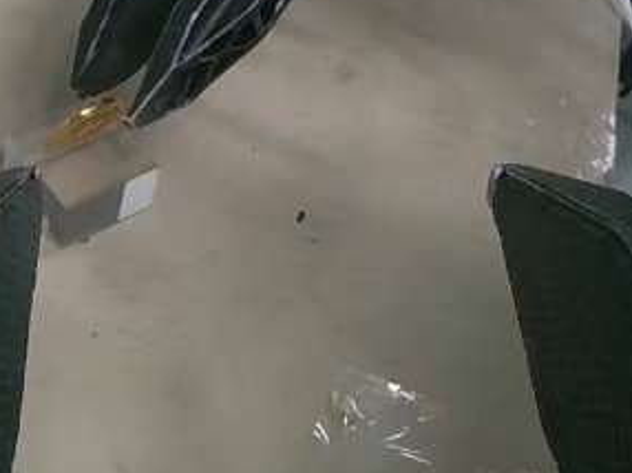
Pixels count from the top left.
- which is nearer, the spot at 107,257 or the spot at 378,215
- The spot at 107,257.
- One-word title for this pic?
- Gripper
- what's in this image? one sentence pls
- Dark gripper fingers reach over a beige surface with a glass slide-like piece, a gold-coloured item and some crinkled clear plastic on it.
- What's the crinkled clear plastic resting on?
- a beige surface
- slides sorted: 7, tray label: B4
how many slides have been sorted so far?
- 7 slides have been sorted.
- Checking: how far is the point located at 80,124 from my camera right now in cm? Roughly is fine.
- Around 22 cm.
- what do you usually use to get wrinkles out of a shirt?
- a clothes iron
